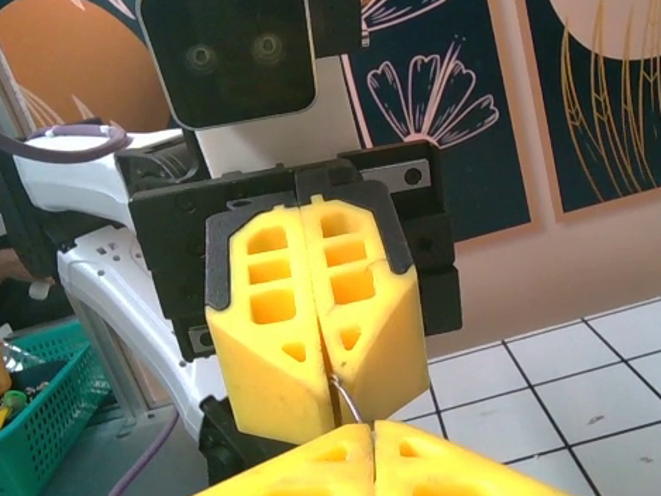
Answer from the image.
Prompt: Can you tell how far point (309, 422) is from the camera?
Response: 114 millimeters

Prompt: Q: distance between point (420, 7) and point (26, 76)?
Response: 472 millimeters

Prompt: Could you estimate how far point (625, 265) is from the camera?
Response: 715 millimeters

